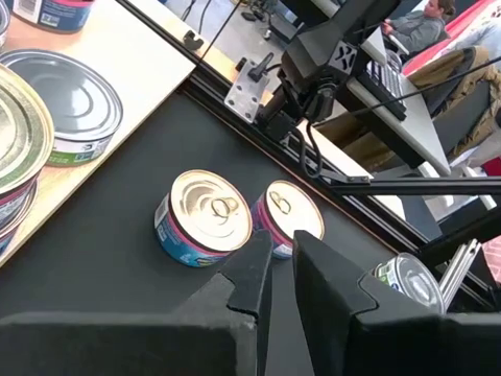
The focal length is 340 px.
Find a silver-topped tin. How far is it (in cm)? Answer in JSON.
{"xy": [80, 97], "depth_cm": 24.6}
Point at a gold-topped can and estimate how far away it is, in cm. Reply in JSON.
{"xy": [203, 225], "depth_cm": 28.9}
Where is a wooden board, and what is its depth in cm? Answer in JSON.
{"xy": [117, 45], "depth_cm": 36.2}
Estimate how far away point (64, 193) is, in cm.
23.1
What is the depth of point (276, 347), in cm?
32.1
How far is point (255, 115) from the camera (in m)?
0.504
